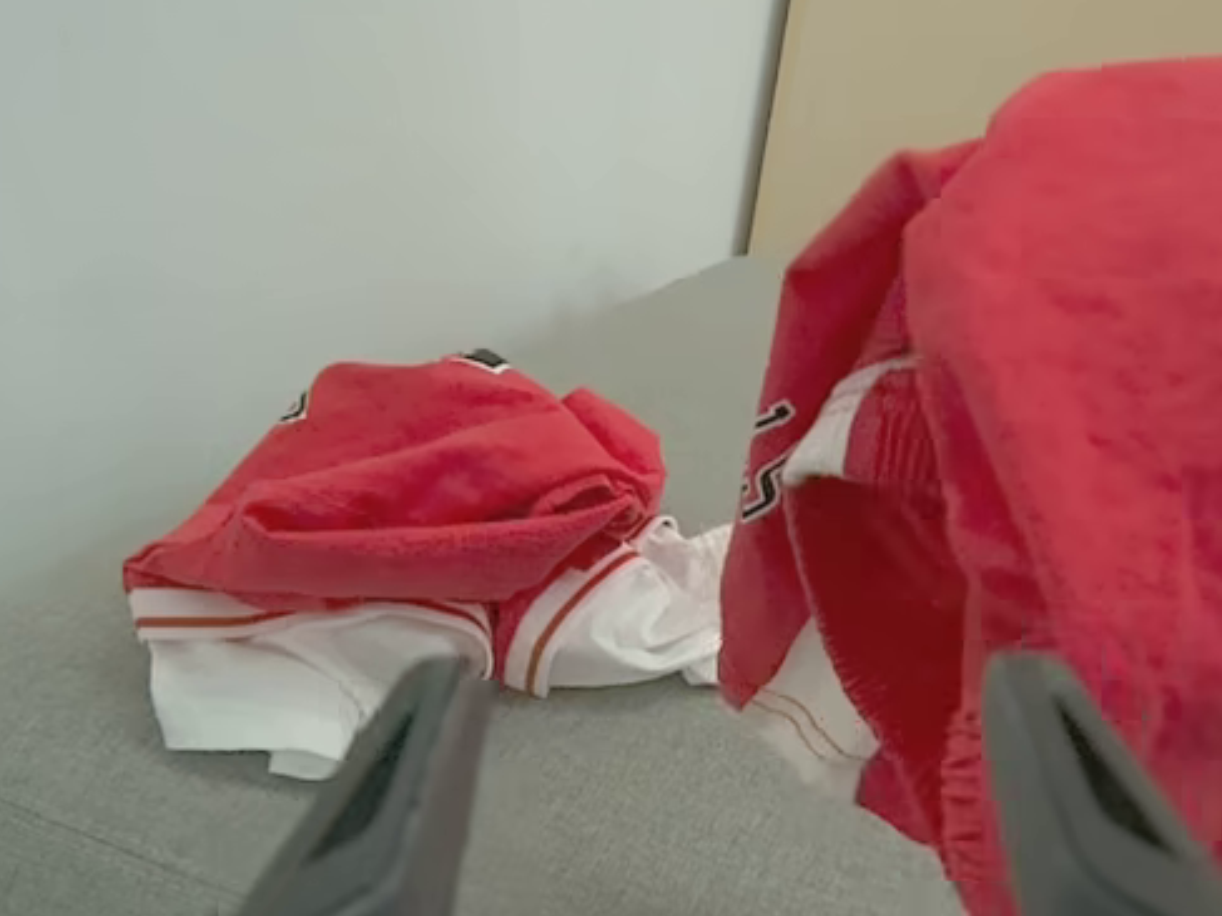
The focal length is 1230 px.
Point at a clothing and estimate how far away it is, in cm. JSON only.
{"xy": [427, 530], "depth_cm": 40.0}
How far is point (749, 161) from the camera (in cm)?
161.1
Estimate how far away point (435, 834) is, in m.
0.092
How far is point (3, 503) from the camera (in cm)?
63.8
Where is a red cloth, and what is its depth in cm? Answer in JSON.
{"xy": [1095, 360], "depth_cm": 16.4}
